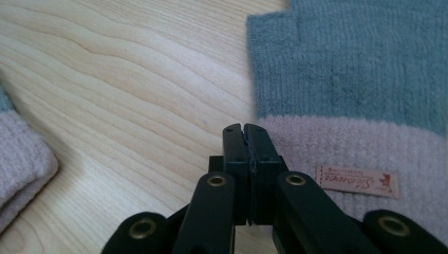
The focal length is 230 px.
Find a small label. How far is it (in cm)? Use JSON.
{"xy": [358, 181], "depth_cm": 8.9}
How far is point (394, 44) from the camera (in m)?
0.127
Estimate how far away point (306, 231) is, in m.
0.051
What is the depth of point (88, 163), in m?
0.131
